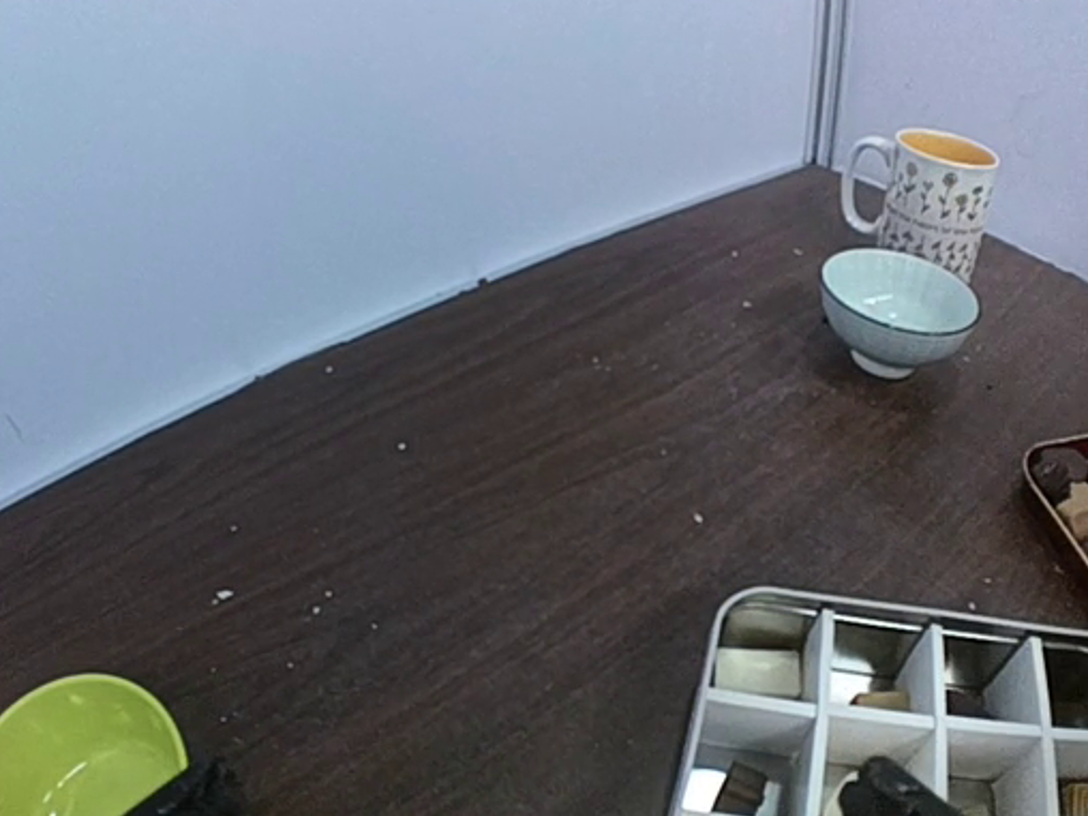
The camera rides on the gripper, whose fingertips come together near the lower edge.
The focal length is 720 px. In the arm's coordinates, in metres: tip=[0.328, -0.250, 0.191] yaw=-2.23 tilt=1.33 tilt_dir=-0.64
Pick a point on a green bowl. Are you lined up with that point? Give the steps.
Green bowl: pixel (65, 774)
Where the gripper would land if it went straight down: below the picture
Offset right in the picture ~ -0.223 m
Offset up in the picture ~ 0.058 m
Picture right, in the arm's axes = (cos(yaw), sin(yaw)) = (cos(-2.23), sin(-2.23)) = (-0.612, -0.790)
Picture up, in the arm's axes = (-sin(yaw), cos(yaw)) = (0.790, -0.612)
Move = offset right * picture right + offset up * picture up = -0.223 * (-0.612, -0.790) + 0.058 * (0.790, -0.612) = (0.182, 0.141) m
New position = tip + move = (0.328, -0.250) + (0.182, 0.141) = (0.510, -0.109) m
Distance to move = sqrt(0.182**2 + 0.141**2) = 0.230 m
Lined up (within 0.02 m)? 0.230 >= 0.02, so no
